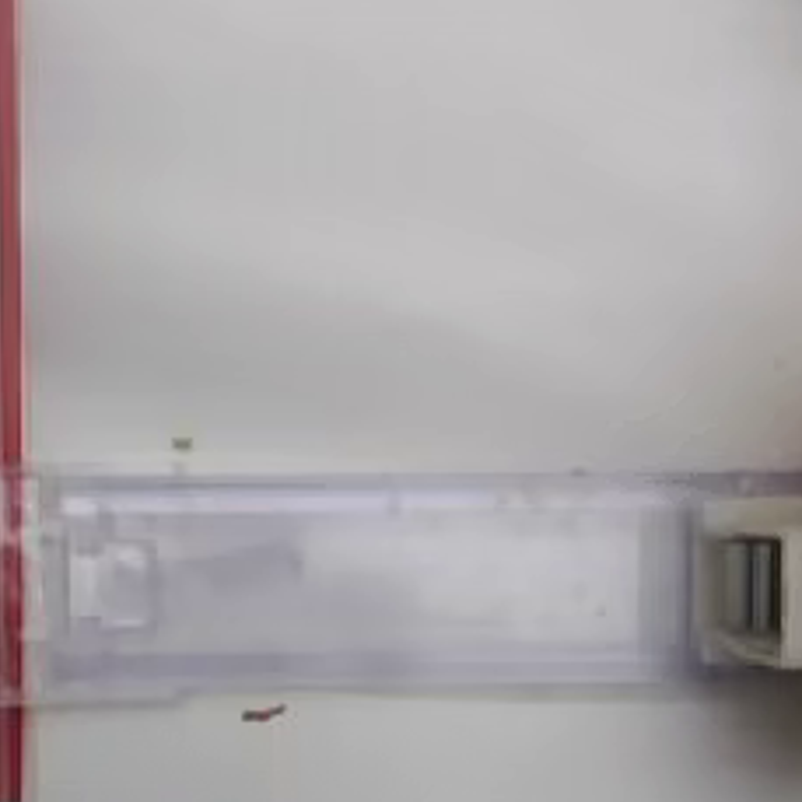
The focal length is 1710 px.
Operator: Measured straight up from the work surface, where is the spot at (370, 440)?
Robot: 0.0 centimeters
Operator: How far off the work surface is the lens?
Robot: 28.2 centimeters
